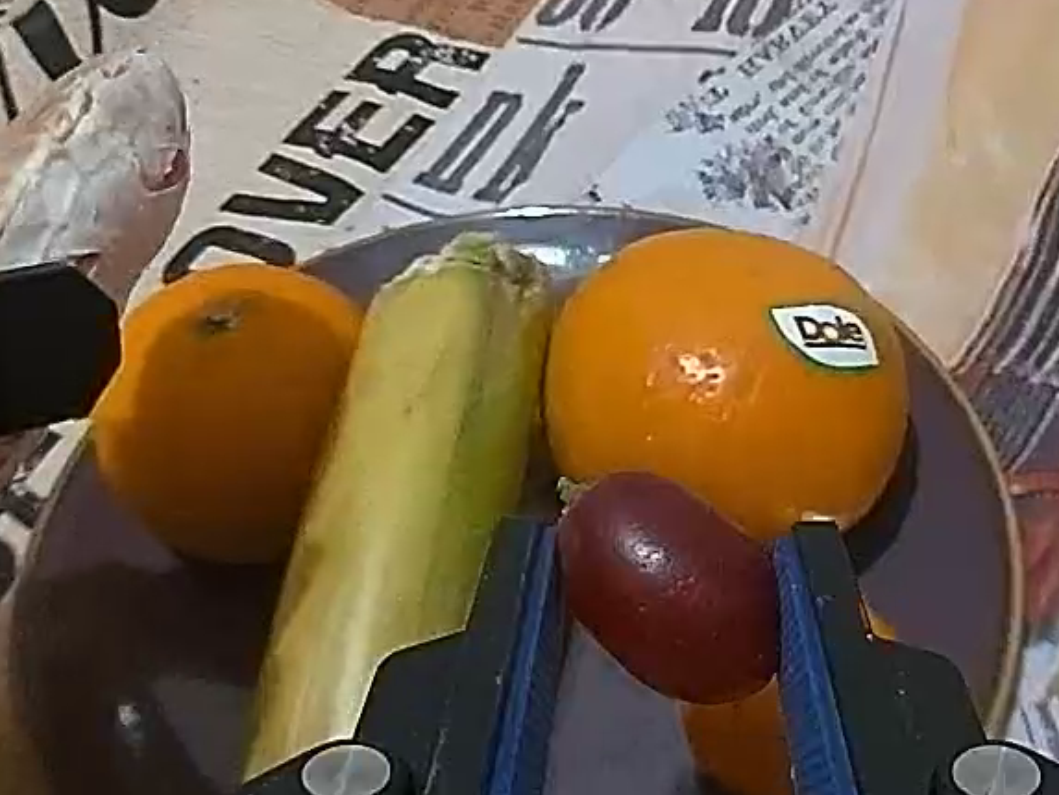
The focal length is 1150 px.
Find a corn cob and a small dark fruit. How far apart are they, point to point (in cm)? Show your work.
Corn cob: pixel (414, 489), depth ≈ 17.6 cm
Small dark fruit: pixel (671, 588), depth ≈ 11.1 cm
Gap in the image plane ≈ 4.0 cm
Depth gap = 17.6 - 11.1 = 6.5 cm
Distance = √(gap in the image plane² + depth gap²) = √(4.0² + 6.5²) = 7.6 cm
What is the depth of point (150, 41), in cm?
36.4
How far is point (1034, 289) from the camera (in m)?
0.253
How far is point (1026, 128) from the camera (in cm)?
28.1
